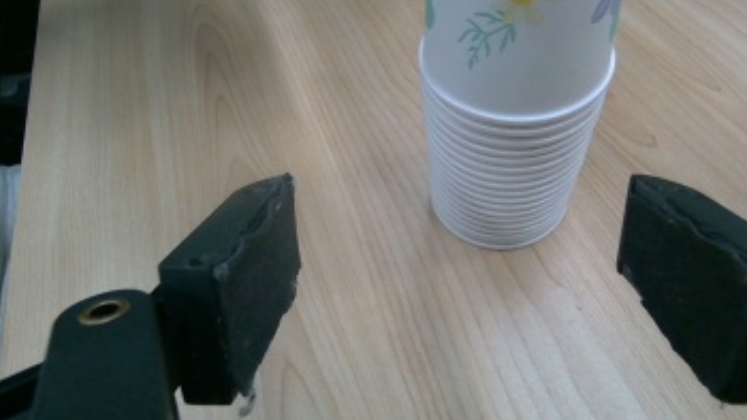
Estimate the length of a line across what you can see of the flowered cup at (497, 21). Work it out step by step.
Physical size ≈ 5.8 cm
Edges: (427, 21), (615, 21)
Size in the image = 615 − 427 = 188 px
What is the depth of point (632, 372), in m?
0.20
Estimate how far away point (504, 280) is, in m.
0.22
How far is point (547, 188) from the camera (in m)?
0.20
